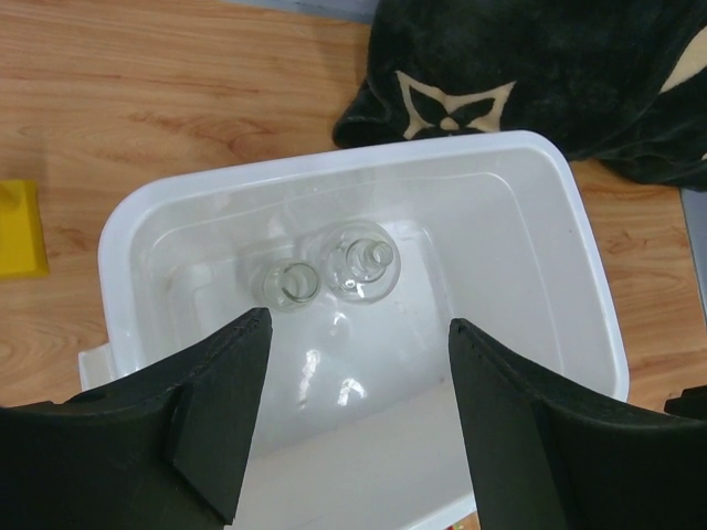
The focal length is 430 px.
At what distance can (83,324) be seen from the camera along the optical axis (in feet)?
1.15

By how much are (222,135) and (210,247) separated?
13.4cm

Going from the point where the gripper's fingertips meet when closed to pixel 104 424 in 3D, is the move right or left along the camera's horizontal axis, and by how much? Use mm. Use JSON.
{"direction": "left", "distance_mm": 32}

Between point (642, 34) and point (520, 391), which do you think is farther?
point (642, 34)

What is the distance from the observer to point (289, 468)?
14.33 inches

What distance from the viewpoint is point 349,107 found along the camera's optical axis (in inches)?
17.81

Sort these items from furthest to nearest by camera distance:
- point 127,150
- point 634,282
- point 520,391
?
point 634,282, point 127,150, point 520,391

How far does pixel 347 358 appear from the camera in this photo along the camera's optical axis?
43.2 centimetres

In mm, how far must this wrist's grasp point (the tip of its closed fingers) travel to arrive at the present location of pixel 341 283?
258

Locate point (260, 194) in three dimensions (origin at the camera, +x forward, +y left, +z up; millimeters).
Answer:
(256, 60, 44)

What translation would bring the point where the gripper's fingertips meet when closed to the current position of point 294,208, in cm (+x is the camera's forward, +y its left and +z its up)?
(15.9, 4.6, 6.2)

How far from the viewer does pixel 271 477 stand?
352 mm

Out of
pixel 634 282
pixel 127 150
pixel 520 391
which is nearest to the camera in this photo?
pixel 520 391

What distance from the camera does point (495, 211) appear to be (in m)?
0.39

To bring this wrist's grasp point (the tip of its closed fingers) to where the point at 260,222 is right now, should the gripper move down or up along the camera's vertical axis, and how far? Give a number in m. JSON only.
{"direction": "up", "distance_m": 0.053}

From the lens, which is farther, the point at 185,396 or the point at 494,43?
the point at 494,43

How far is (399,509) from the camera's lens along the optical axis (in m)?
0.26

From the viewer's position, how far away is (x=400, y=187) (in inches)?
13.29

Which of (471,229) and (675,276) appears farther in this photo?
(675,276)

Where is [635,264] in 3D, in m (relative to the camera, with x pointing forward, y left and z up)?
(0.614, -0.396, 0.006)

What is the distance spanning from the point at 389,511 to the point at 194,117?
371mm

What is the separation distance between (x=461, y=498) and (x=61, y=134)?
1.374ft

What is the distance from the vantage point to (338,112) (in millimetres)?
467

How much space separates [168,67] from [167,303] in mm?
223

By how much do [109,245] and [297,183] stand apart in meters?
0.10

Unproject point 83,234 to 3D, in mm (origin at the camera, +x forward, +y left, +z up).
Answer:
(359, 233, 29)

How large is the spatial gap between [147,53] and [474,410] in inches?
17.22
